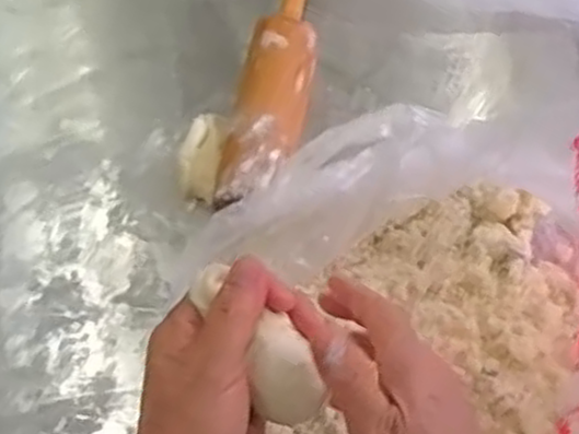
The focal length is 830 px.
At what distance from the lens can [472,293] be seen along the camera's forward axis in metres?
0.562

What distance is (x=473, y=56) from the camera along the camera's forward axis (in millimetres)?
691

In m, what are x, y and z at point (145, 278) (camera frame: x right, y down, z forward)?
(-0.106, 0.046, 0.625)

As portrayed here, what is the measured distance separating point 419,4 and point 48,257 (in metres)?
0.363

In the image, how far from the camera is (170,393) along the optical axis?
1.280 feet

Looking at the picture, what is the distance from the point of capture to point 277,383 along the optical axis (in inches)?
15.86

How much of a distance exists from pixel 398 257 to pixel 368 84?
0.177 meters

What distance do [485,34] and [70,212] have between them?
0.365 metres

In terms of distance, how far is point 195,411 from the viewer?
0.385 meters

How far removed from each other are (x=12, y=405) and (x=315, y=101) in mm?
319

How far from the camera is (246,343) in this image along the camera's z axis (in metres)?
0.400

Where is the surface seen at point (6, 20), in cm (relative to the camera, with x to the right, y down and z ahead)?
(-25.5, -17.7, 79.5)

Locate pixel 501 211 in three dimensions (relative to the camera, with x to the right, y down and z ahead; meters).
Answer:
(0.154, -0.004, 0.593)

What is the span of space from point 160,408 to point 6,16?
1.718 feet

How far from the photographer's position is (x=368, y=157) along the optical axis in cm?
52.4

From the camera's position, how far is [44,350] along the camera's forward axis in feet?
1.994

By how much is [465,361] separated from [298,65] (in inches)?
10.20

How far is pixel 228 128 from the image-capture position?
62.5 cm
